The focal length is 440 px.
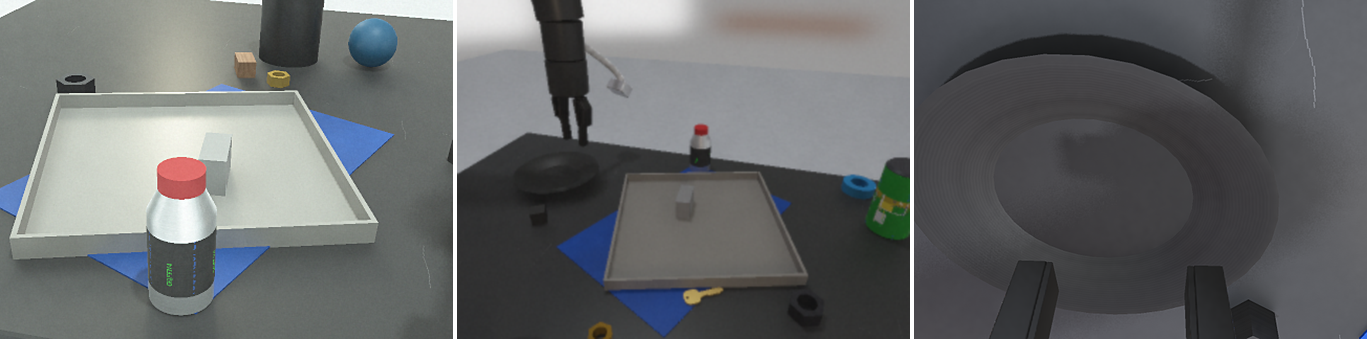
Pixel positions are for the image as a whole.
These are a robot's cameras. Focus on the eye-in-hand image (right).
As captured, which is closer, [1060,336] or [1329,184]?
[1329,184]

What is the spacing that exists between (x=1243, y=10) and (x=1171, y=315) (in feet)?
0.690

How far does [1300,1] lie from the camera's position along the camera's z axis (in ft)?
0.477

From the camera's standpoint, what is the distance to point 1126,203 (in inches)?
8.39

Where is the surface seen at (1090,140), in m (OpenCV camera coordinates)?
(-0.022, -0.013, 0.188)

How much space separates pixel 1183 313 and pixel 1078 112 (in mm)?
174

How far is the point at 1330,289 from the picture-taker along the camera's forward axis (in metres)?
0.259

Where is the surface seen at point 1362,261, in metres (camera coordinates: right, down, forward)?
(0.122, 0.051, 0.239)

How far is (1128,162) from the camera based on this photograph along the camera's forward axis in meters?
0.195

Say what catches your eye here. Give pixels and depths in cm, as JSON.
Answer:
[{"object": "plate", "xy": [1086, 180], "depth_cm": 20.4}, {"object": "cube", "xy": [1253, 321], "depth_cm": 26.3}]

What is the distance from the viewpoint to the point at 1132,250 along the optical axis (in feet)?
0.784

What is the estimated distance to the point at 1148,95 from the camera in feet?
0.515

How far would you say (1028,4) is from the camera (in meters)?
0.153

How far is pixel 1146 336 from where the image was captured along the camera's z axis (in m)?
0.315

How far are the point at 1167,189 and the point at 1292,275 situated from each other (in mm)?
103

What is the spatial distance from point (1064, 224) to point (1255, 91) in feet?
0.386

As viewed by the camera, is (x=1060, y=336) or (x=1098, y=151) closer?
(x=1098, y=151)

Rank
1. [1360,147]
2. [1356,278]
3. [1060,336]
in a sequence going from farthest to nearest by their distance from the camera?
1. [1060,336]
2. [1356,278]
3. [1360,147]
